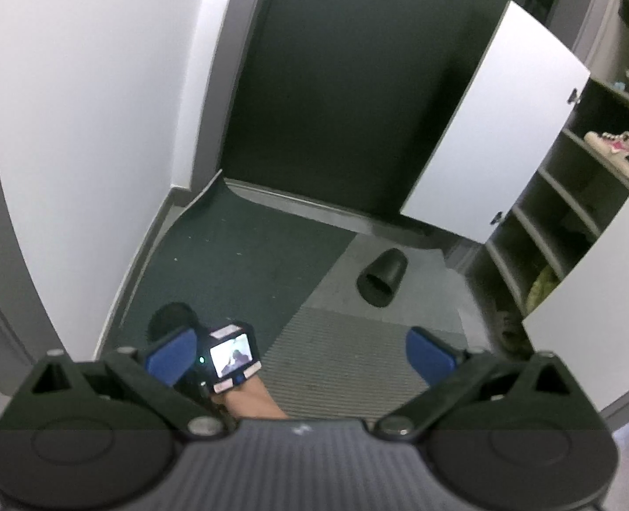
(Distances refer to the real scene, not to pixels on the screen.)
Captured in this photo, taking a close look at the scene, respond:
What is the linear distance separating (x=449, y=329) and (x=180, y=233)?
87.6cm

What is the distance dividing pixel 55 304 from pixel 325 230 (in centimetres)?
88.5

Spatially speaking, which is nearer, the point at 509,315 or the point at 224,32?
the point at 224,32

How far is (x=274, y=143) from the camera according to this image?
1.072 metres

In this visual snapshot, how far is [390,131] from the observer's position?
105.2 centimetres

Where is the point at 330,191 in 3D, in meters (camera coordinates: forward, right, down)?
(1.208, 0.060, -0.239)

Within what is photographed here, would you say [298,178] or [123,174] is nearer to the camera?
[123,174]

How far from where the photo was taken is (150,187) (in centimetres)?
72.6

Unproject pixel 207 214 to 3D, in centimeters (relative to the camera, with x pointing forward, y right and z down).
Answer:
(96.2, -32.7, -12.6)

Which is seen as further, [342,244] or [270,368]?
[342,244]

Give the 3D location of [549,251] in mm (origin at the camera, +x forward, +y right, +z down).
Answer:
(830, 737, -12)

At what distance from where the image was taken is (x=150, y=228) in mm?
787

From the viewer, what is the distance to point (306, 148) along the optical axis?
108.9cm

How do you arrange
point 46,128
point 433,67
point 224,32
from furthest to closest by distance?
point 433,67 → point 224,32 → point 46,128

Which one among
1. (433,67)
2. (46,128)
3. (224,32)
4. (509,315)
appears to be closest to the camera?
(46,128)

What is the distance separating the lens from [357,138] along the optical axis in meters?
1.068

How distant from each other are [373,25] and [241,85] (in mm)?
461

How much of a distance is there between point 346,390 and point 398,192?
2.597ft

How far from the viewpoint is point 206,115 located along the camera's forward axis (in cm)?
79.7

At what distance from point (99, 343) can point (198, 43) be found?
2.404 ft

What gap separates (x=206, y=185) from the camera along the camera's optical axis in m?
0.947

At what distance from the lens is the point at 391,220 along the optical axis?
130.4cm

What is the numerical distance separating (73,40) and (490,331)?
51.64 inches
